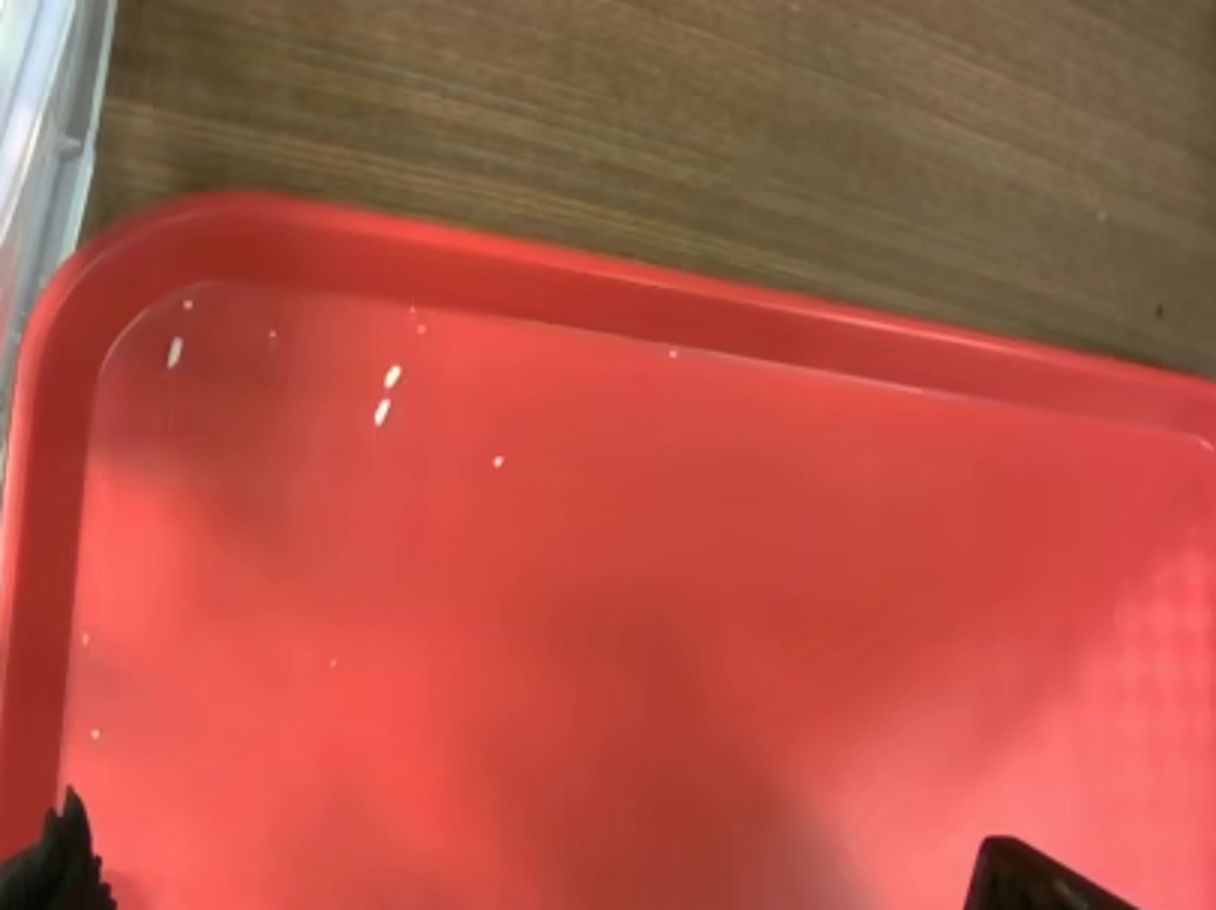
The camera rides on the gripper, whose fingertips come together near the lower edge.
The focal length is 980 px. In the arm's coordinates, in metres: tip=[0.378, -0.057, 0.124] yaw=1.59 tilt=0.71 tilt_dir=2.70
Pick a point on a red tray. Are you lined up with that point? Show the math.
Red tray: at (592, 596)
Where the gripper would land if it went straight down: (321, 787)
Gap right in the picture ≈ 0.067 m
Gap up in the picture ≈ 0.047 m
Picture right, in the arm's axes = (cos(yaw), sin(yaw)) = (cos(1.59), sin(1.59)) = (-0.019, 1.000)
Picture up, in the arm's axes = (-sin(yaw), cos(yaw)) = (-1.000, -0.019)
Move = gap right · picture right + gap up · picture up = 0.067 · (-0.019, 1.000) + 0.047 · (-1.000, -0.019) = (-0.048, 0.066) m
New position = tip + move = (0.378, -0.057) + (-0.048, 0.066) = (0.330, 0.009) m
Distance to move = √((-0.048)² + 0.066²) = 0.082 m
Lined up (within 0.02 m)? 0.082 ≥ 0.02, so no
